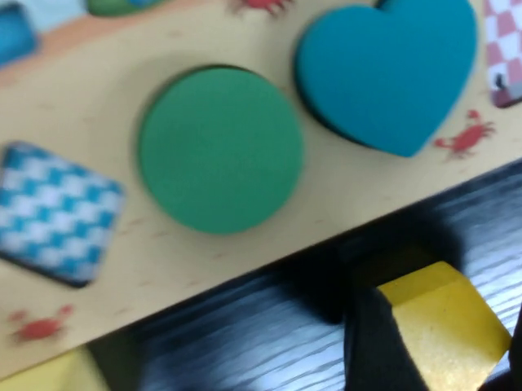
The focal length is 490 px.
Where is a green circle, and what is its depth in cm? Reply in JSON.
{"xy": [220, 150], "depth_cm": 9.9}
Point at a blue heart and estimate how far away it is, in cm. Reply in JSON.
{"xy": [383, 73], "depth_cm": 10.1}
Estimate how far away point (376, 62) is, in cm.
10.0
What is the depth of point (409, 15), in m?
0.099
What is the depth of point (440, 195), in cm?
12.4
